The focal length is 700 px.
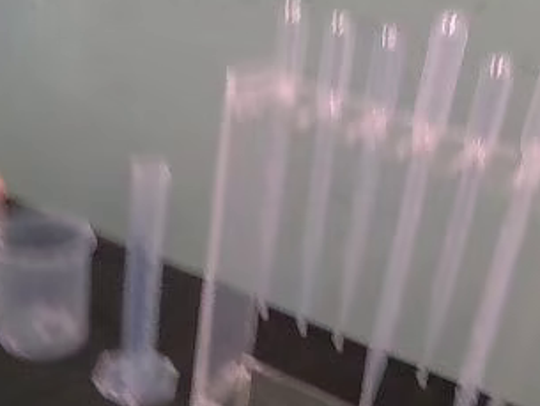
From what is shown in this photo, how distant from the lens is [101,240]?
1.798 feet

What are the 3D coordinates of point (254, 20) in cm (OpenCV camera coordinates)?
(-1.4, -18.7, 73.0)

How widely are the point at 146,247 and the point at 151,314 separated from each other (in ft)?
0.139

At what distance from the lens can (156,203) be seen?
0.355 m

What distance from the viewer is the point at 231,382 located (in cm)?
40.1

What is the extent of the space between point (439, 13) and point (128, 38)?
37.4 centimetres

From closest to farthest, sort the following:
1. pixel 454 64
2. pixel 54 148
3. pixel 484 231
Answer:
1. pixel 454 64
2. pixel 484 231
3. pixel 54 148

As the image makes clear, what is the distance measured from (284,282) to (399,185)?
21.7 cm

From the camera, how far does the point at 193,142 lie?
82.5cm

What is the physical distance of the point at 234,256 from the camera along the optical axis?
35.6 cm

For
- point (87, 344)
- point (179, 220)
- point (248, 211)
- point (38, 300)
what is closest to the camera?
point (248, 211)

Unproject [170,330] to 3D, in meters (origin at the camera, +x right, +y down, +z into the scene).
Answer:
(-0.061, 0.081, 0.455)

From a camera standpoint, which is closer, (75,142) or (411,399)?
(411,399)

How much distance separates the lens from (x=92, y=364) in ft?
1.377

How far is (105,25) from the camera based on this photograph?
2.755ft

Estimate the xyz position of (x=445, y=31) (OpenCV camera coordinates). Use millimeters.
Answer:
(68, -66, 264)

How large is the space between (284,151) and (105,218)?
2.150ft

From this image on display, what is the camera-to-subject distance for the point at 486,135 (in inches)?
10.86

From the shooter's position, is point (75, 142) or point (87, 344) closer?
point (87, 344)

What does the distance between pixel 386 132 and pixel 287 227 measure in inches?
19.29

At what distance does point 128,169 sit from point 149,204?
55.3cm

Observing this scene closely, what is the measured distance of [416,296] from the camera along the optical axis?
2.070 ft

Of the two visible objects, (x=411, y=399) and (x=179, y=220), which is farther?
(x=179, y=220)
